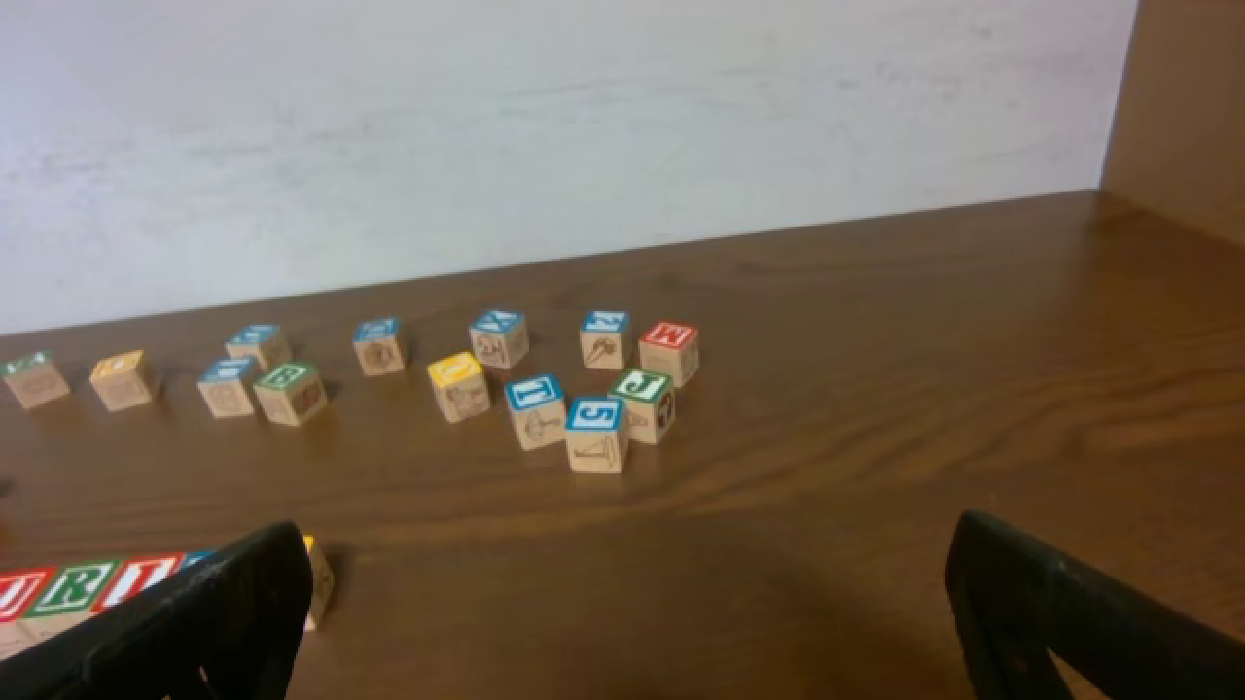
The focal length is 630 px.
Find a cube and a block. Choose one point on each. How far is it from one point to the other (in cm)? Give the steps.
Cube: pixel (498, 329), depth ≈ 44.4 cm
Block: pixel (533, 395), depth ≈ 37.3 cm
Difference across the image ≈ 5.3 cm
Depth difference = 44.4 - 37.3 = 7.1 cm
Total distance = √(difference across the image² + depth difference²) = √(5.3² + 7.1²) = 8.9 cm
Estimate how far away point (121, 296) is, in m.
0.59
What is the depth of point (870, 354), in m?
0.43
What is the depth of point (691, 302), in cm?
51.7
